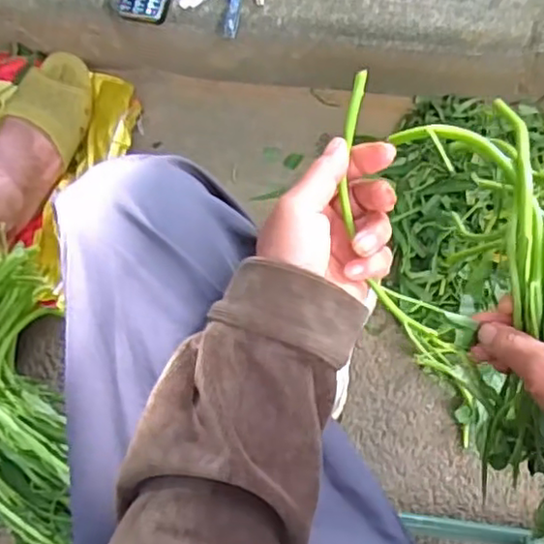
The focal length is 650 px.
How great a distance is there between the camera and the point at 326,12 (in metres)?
0.78

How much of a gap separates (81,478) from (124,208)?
0.16 metres

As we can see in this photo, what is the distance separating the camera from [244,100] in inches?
37.27

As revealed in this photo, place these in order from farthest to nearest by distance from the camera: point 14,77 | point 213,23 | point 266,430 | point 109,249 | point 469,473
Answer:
point 14,77 → point 213,23 → point 469,473 → point 109,249 → point 266,430

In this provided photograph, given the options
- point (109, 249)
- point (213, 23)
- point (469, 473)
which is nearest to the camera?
point (109, 249)

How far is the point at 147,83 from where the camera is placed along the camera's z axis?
984mm

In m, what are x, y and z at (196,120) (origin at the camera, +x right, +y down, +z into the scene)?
(-0.103, -0.210, 0.950)

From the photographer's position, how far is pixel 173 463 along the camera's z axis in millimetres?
326

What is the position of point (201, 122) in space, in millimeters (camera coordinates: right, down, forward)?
(-95, -207, 947)

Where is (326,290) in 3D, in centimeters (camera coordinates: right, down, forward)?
(3.0, 1.0, 34.9)

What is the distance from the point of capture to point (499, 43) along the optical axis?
73.7 cm

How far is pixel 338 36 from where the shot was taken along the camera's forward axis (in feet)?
2.60

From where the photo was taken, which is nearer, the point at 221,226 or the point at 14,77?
the point at 221,226

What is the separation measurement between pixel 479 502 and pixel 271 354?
1.716 feet

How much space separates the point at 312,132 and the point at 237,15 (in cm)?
18.3

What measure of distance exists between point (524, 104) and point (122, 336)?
0.66m

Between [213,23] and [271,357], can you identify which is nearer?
[271,357]

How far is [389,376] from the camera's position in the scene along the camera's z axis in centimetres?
80.2

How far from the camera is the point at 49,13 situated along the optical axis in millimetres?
899

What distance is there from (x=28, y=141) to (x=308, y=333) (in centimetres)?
69.7

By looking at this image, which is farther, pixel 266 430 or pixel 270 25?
pixel 270 25

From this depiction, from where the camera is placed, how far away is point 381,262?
38.2 centimetres

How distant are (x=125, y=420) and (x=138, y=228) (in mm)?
109
